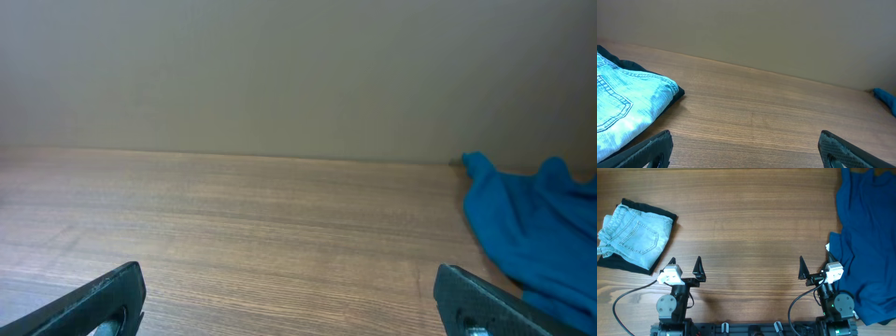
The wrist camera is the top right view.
**Does the shorts at <629, 107> lie left or right of the jaws?
A) left
B) right**
A

**How far off is the shorts at <629, 107> from whoever took this picture?
A) 15.2 in
B) 9.9 in
C) 6.5 in**
B

